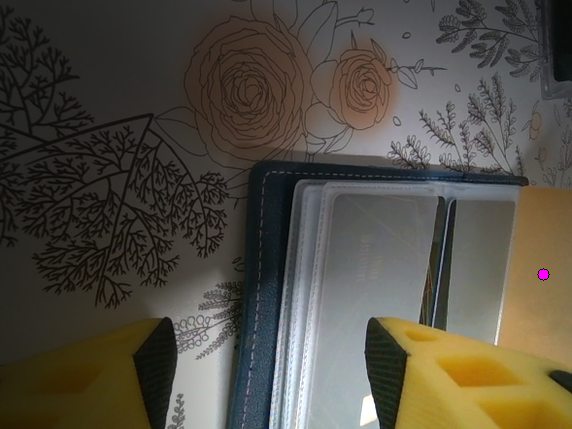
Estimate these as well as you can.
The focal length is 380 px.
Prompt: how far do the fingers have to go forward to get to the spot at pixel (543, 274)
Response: ~7.0 cm

